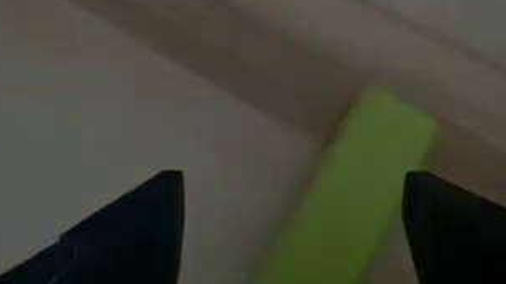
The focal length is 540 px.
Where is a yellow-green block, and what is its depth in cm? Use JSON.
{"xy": [332, 239], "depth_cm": 14.5}
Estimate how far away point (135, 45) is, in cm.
17.3
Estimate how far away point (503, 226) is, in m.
0.077
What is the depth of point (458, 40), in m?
0.173
